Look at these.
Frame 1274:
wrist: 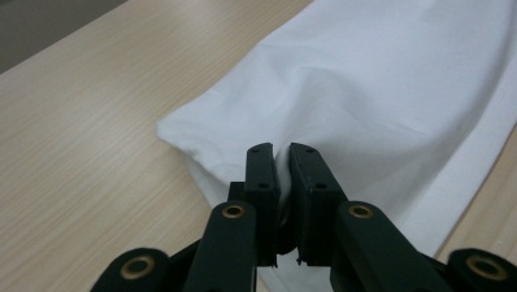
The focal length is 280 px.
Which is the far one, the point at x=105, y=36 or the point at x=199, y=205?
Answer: The point at x=105, y=36
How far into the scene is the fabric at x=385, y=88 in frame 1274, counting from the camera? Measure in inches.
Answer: ~7.8 inches
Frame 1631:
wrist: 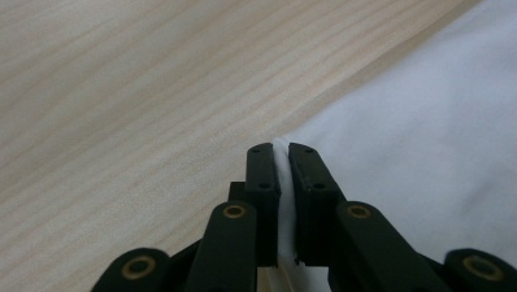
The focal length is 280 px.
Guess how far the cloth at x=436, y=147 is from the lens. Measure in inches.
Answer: ~4.6 inches
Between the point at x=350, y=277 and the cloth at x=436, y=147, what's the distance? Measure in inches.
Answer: ~3.2 inches
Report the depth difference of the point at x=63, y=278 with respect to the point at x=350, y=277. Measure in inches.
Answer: ~1.8 inches
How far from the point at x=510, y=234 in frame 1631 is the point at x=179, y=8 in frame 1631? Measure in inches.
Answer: ~6.8 inches
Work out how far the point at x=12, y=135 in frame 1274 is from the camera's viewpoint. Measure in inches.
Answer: ~11.1 inches
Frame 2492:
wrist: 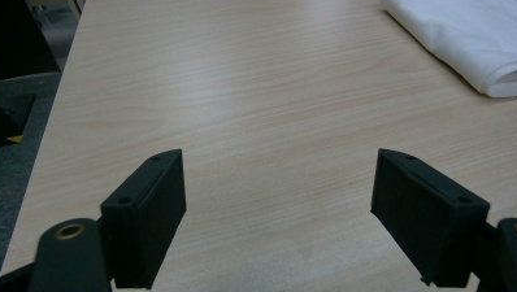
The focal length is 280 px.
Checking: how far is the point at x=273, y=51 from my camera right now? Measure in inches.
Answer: ~10.8 inches
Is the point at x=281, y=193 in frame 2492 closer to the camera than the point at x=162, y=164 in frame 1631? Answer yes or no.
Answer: No
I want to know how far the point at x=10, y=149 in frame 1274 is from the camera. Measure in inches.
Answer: ~10.5 inches
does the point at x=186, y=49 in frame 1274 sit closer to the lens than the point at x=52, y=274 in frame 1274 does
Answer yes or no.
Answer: No
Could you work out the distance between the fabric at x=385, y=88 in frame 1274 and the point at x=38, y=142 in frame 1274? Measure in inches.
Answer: ~12.0 inches
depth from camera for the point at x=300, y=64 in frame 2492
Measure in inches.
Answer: ~10.0 inches
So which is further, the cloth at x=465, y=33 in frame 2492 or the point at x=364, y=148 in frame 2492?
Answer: The cloth at x=465, y=33 in frame 2492
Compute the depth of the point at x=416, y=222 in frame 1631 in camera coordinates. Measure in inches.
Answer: ~4.1 inches
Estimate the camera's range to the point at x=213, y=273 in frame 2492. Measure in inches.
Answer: ~5.1 inches
